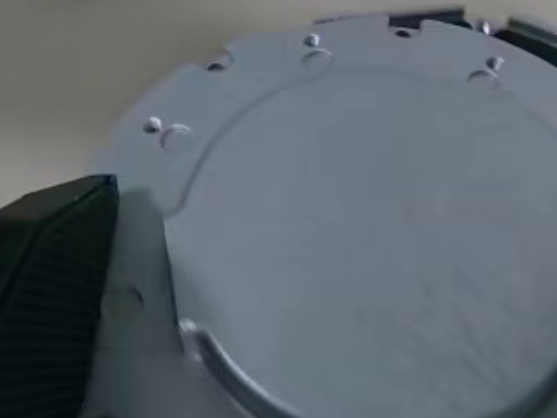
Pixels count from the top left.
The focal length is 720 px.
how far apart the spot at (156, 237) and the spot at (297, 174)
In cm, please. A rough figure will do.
2 centimeters
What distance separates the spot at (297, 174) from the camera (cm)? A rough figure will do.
10 centimeters
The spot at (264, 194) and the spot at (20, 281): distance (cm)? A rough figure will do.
4 centimeters
